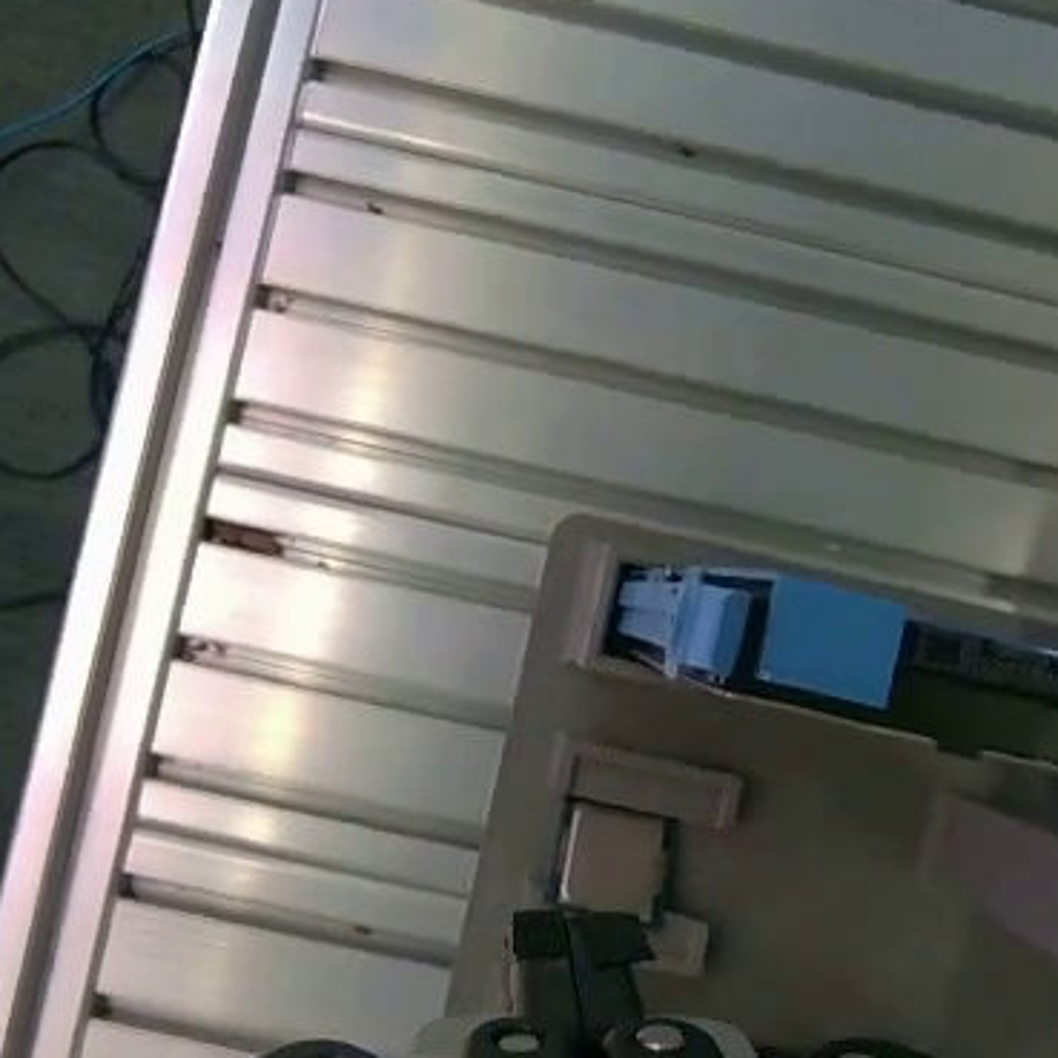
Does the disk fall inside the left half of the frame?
no

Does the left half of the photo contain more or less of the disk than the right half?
less

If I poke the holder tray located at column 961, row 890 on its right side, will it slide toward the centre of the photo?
yes

